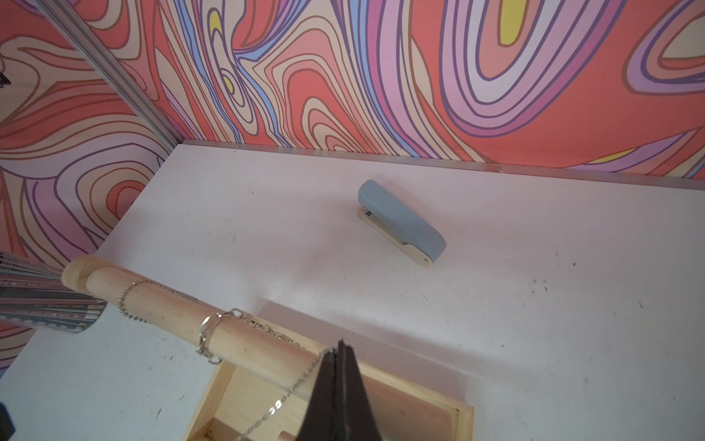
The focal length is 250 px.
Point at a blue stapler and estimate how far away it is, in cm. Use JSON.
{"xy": [383, 210], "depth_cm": 37.2}
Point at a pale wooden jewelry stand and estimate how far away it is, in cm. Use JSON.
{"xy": [415, 414], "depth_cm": 9.6}
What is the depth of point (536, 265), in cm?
34.9
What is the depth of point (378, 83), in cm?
41.9
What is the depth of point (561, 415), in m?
0.270
